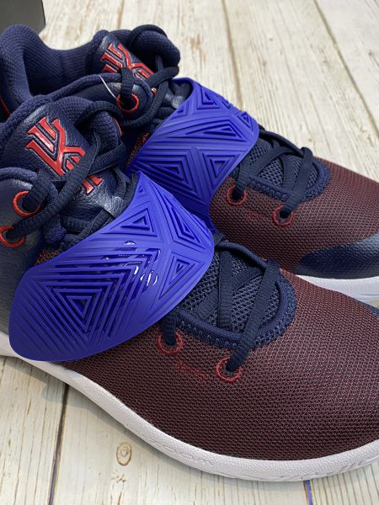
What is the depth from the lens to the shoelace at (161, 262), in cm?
22.3
